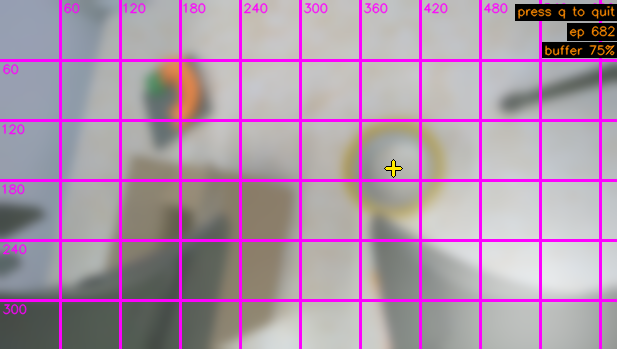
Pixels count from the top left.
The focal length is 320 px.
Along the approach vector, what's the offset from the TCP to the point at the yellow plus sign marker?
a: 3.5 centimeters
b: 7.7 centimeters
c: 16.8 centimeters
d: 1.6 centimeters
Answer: c
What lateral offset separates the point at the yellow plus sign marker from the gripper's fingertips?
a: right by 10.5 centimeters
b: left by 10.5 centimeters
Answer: a
